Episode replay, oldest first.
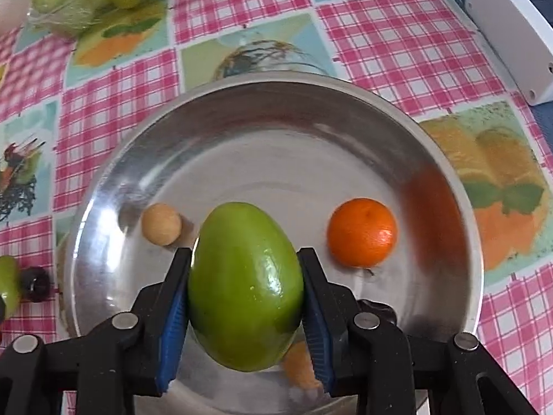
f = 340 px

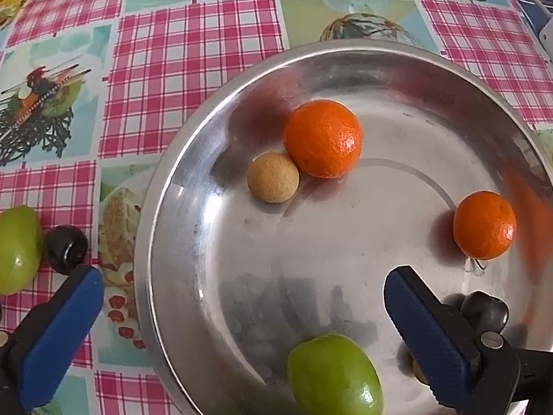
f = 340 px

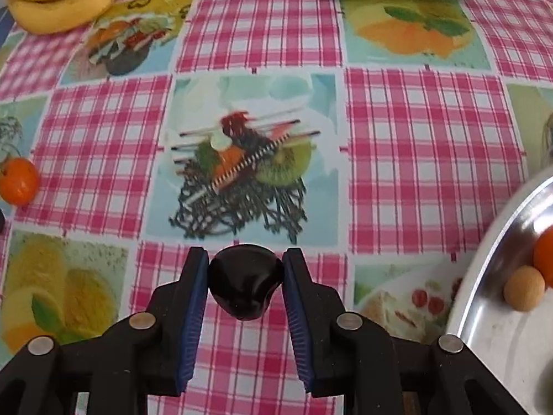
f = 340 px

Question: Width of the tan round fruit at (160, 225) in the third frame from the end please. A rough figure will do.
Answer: about 27 mm

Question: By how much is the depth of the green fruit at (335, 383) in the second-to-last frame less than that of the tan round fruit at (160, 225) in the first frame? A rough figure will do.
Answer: 84 mm

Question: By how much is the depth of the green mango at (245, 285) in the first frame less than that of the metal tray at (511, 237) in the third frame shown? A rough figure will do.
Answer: 46 mm

